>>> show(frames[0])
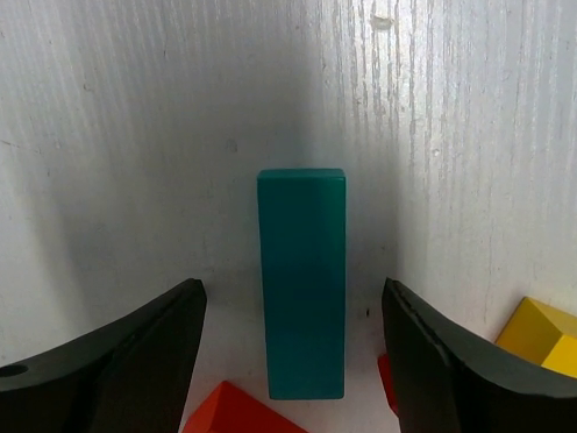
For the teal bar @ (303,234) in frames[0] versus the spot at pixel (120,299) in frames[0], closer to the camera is the teal bar @ (303,234) in frames[0].
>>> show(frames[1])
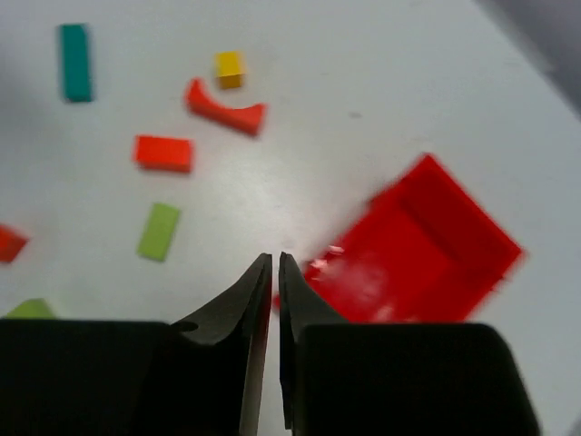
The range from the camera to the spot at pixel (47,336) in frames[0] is 0.16 m.
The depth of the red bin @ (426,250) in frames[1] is 0.37 m.
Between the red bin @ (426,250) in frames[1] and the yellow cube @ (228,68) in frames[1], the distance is 0.27 m.
